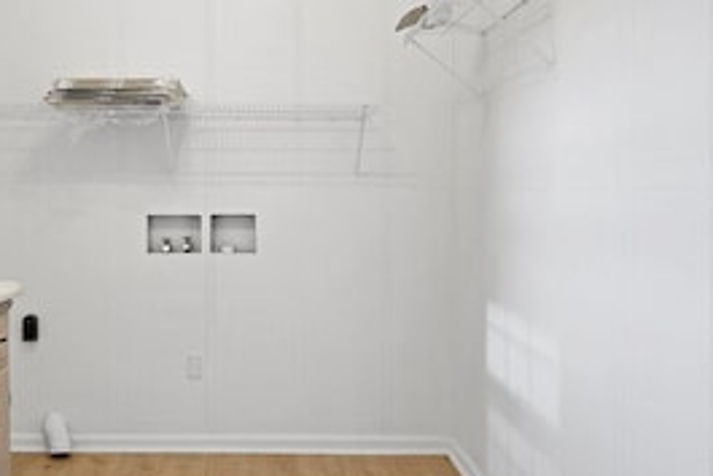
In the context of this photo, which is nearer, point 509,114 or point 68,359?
point 509,114

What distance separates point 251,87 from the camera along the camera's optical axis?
4214 mm

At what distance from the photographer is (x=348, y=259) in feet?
14.1

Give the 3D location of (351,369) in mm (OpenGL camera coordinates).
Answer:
(-39, -613, -4315)

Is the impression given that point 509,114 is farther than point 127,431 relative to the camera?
No

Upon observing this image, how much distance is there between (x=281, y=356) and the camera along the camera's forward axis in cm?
429

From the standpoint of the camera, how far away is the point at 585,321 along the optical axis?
105 inches

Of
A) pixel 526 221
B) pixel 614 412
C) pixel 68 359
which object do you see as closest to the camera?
pixel 614 412

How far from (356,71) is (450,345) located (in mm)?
1349

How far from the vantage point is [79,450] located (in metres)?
4.17

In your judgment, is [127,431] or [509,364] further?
[127,431]

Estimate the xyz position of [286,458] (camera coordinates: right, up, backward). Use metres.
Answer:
(-0.33, -1.01, -4.21)

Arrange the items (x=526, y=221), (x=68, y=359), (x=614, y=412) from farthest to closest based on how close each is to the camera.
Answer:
1. (x=68, y=359)
2. (x=526, y=221)
3. (x=614, y=412)

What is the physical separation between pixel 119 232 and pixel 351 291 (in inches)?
44.2

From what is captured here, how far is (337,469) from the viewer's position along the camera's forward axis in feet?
13.4

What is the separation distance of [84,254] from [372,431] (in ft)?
5.20

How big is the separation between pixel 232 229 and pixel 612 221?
2.19 meters

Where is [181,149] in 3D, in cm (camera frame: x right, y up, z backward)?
(-83, 42, -420)

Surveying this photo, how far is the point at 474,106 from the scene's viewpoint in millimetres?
3961

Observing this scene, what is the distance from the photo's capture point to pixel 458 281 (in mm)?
4255

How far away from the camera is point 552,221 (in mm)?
2939

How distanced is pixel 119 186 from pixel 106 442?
1.20m

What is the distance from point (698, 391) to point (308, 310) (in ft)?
8.13
